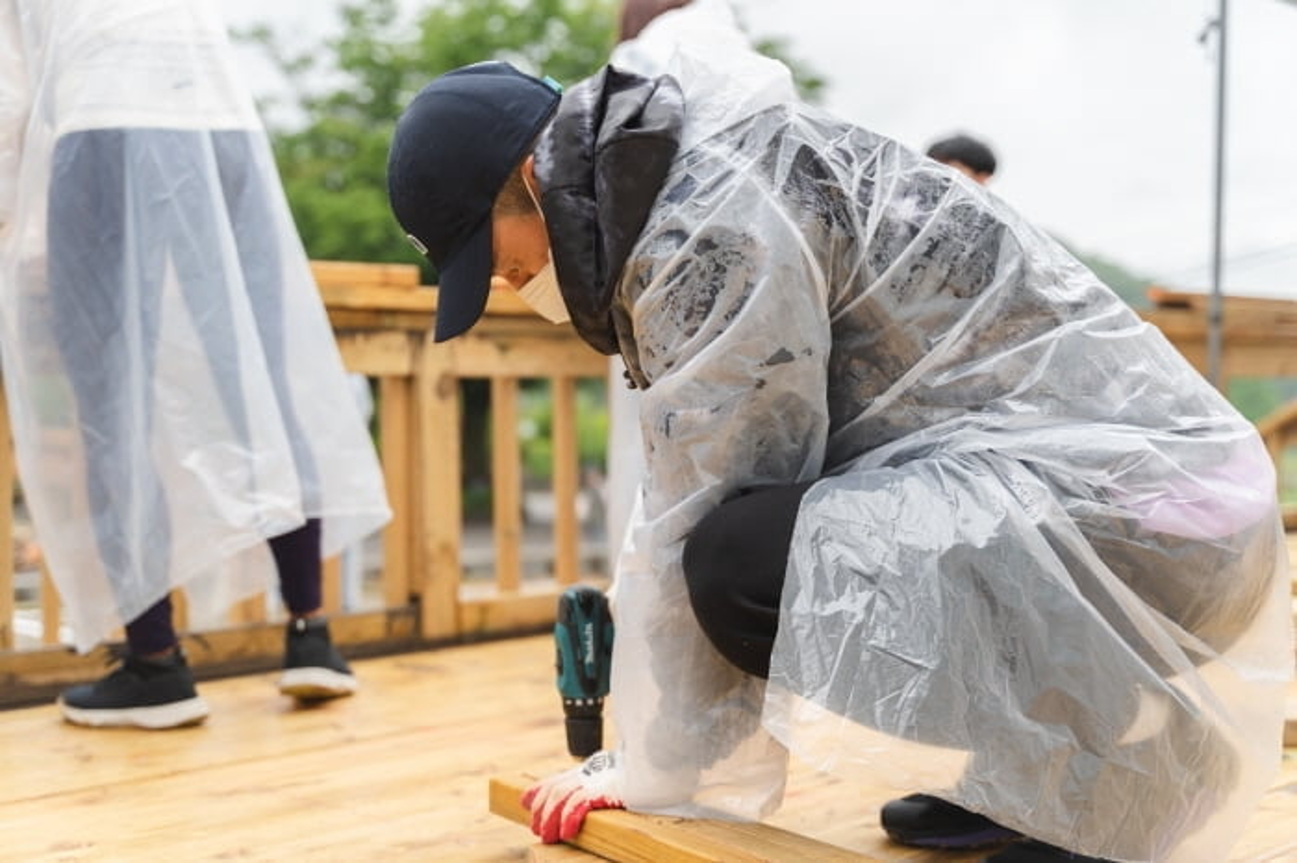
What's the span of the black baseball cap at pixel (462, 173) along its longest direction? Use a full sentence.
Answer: The overall length of the black baseball cap at pixel (462, 173) works out to 0.26 m.
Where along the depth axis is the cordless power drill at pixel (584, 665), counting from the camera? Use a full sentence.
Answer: The distance between the lens and the cordless power drill at pixel (584, 665) is 2.23 m.
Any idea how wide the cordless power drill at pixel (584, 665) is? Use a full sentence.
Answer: A gripper closing on the cordless power drill at pixel (584, 665) needs an opening of about 0.06 m.
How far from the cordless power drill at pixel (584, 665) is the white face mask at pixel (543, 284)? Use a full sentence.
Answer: The real-world distance between the white face mask at pixel (543, 284) and the cordless power drill at pixel (584, 665) is approximately 0.46 m.
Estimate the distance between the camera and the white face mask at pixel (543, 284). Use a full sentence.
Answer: The white face mask at pixel (543, 284) sits 1.98 m from the camera.
